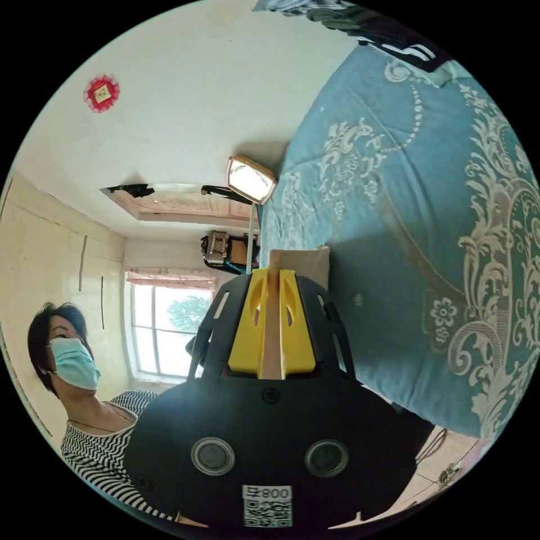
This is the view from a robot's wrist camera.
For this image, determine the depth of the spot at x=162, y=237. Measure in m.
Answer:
3.069 metres
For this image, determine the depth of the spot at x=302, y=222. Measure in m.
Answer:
0.654 metres
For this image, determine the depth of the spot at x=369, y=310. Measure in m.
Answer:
0.293 metres
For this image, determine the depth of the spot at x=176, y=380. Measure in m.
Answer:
3.237 metres
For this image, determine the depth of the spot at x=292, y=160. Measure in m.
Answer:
0.749 metres
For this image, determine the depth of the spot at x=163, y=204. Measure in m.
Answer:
1.856 metres
